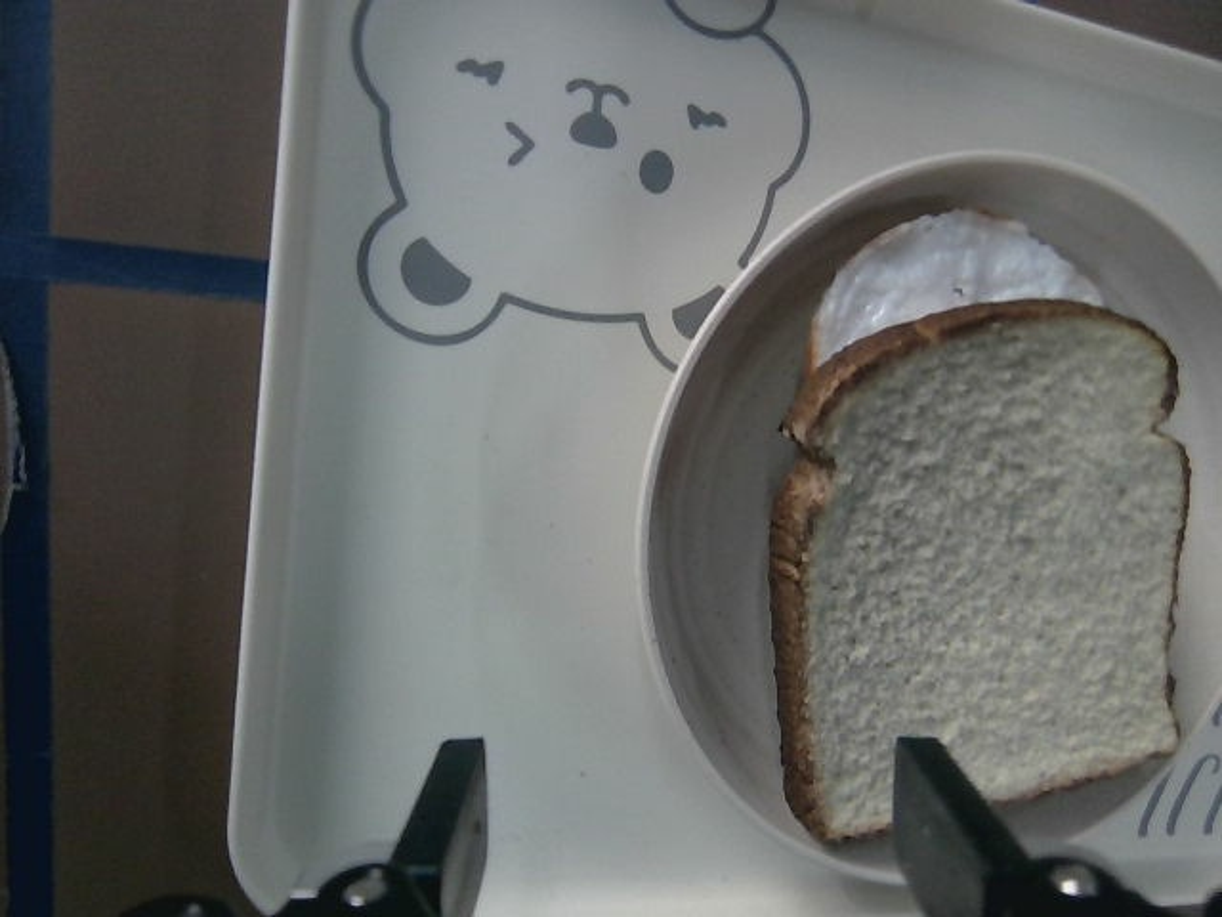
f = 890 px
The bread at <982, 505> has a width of eleven centimetres.
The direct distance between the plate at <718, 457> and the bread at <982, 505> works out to six centimetres.
